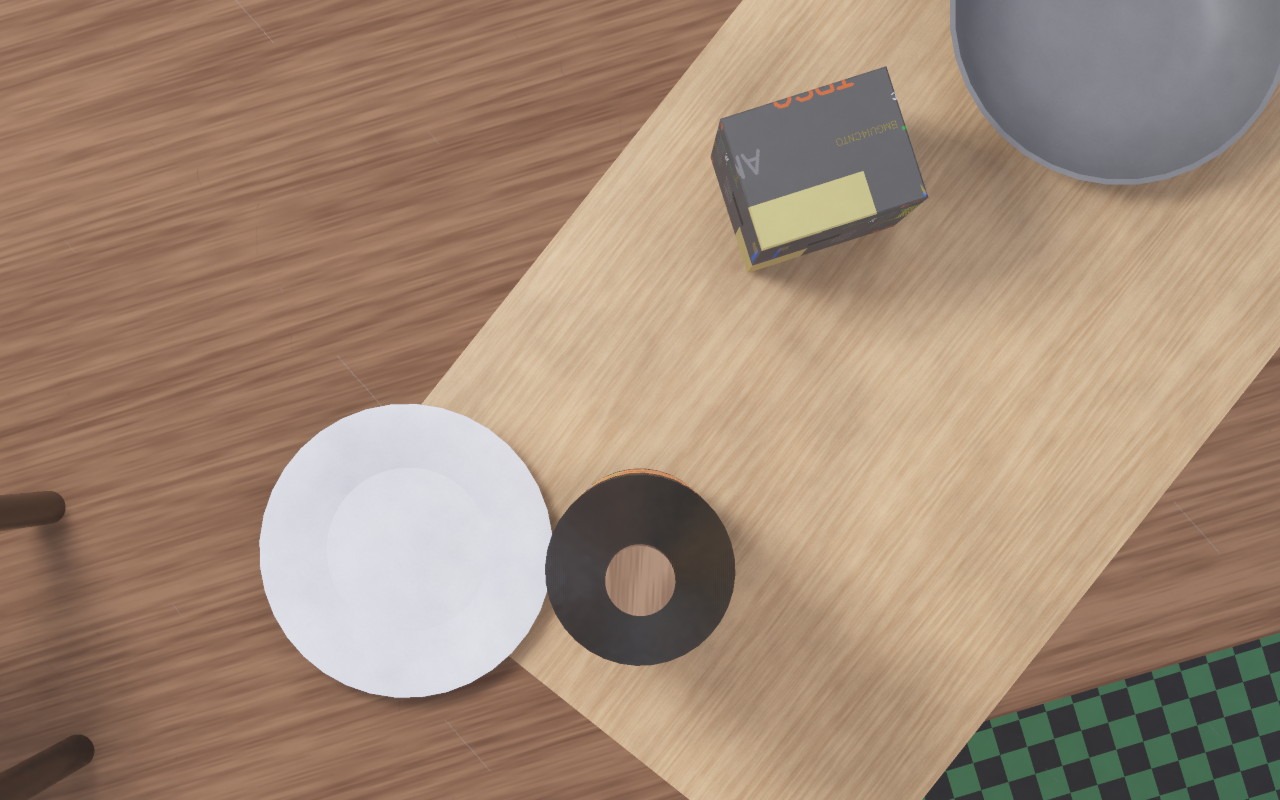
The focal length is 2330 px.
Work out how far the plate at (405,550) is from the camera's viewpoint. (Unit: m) approx. 1.30 m
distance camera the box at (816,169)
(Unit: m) approx. 1.15 m
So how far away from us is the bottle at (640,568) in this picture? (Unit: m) approx. 1.00 m
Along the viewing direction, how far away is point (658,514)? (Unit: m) approx. 1.05 m
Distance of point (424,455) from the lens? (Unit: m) approx. 1.30 m
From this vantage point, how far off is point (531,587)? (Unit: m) approx. 1.29 m
